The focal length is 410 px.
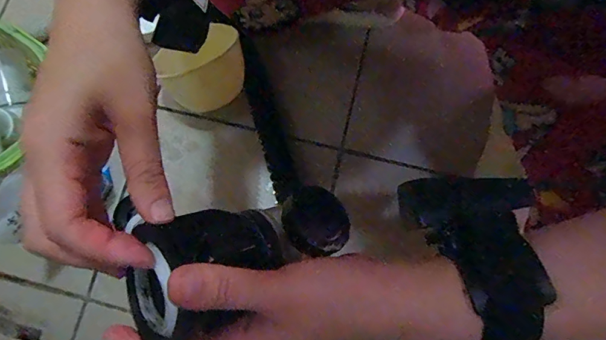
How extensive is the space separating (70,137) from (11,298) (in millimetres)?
640

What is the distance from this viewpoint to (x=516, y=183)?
1.106ft

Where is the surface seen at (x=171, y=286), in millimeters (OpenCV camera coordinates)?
(-56, 50, 171)

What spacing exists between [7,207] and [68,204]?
33.4cm

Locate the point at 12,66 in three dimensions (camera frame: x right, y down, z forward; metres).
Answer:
(-0.398, -0.143, 0.537)

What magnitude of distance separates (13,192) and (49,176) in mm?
328

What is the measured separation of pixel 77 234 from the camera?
0.573ft

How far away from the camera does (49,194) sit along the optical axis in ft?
0.558

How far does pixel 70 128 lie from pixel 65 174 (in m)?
0.020

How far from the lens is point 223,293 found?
0.178 metres

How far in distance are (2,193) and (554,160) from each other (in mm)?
521

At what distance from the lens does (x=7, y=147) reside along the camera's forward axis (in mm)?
475

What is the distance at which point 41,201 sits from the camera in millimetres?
171

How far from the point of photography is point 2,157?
465 millimetres

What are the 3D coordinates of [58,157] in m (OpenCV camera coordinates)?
(-0.107, -0.006, 0.172)

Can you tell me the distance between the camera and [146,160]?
19.5 centimetres

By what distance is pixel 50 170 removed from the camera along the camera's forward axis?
170 mm

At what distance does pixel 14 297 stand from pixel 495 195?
725 millimetres
